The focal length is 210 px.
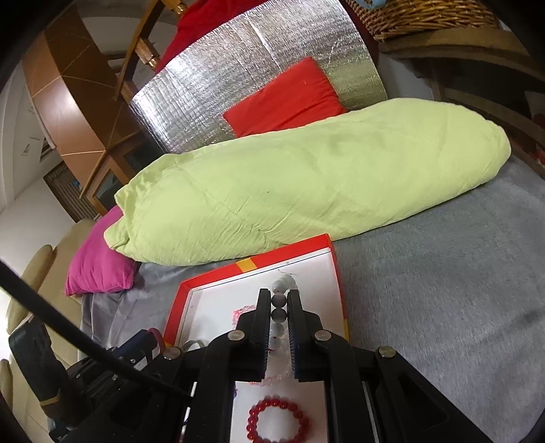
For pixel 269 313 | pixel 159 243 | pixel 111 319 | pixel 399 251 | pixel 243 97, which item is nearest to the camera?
pixel 269 313

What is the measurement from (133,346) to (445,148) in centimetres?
40.8

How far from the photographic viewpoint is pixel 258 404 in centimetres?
15.8

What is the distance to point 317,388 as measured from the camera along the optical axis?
153 mm

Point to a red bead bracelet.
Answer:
(278, 423)

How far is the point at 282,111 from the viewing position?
625 millimetres

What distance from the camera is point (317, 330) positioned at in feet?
0.288

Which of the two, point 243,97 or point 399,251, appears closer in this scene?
point 399,251

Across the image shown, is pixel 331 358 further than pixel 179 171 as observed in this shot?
No

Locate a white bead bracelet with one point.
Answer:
(279,300)

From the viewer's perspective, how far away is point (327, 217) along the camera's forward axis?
256 mm

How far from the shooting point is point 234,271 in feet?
1.011

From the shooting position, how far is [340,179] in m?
0.232

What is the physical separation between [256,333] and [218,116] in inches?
34.88

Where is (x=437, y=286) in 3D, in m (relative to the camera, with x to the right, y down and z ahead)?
(0.164, 0.047, 0.162)

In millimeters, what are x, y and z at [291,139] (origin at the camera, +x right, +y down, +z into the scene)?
(22, -152, 290)

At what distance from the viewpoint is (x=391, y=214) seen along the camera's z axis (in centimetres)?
22.8

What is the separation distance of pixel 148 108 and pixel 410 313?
3.635 feet

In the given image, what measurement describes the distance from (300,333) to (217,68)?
35.19 inches
